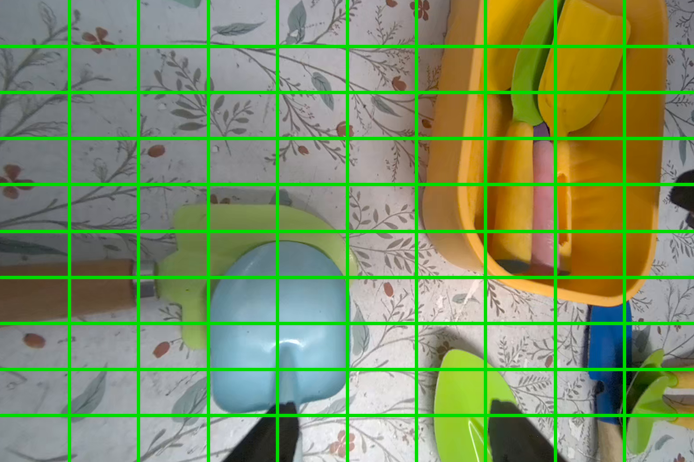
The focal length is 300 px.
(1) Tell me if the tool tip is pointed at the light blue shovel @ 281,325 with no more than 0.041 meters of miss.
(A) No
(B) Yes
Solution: A
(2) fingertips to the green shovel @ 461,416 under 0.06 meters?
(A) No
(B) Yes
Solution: A
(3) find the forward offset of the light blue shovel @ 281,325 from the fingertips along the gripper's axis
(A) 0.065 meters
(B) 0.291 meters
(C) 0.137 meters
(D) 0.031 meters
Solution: A
